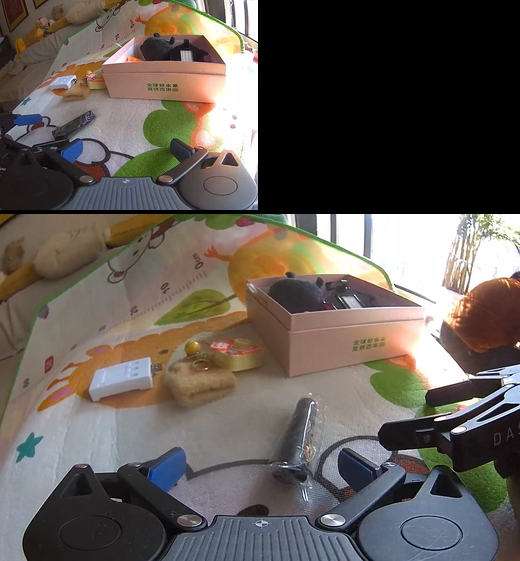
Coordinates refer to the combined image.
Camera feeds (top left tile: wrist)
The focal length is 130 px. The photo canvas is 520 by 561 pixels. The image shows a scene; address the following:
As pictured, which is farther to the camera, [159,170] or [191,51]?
[191,51]

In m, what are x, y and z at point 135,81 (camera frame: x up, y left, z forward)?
(0.037, -0.010, 0.212)

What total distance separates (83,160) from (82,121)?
64 mm

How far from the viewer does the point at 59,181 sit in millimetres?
48

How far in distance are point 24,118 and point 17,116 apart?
1.4 centimetres

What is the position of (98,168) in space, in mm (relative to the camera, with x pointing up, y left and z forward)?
(-77, 37, 148)

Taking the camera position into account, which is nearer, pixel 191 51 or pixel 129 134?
pixel 129 134

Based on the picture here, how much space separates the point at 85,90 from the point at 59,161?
0.221 meters

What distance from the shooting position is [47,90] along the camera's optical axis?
35.9cm

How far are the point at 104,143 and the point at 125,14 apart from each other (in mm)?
604

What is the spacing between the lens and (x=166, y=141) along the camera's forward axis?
0.524 ft

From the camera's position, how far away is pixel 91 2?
91.6 cm

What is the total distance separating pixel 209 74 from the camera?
0.162 meters

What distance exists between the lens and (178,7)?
370 millimetres

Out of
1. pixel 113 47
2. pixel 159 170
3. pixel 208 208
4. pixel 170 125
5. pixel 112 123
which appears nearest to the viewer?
pixel 208 208

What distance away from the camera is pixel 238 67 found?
0.758 feet

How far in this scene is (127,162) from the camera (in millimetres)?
148
